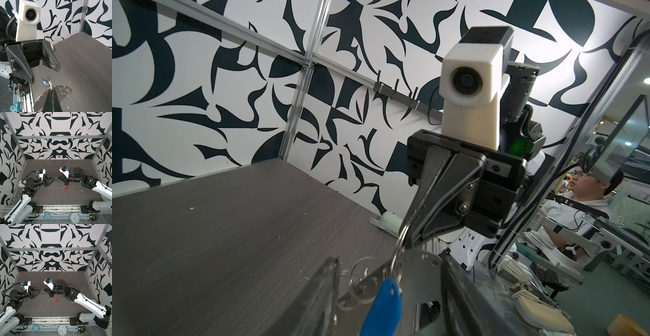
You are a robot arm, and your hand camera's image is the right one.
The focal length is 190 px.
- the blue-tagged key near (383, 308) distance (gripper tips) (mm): 22
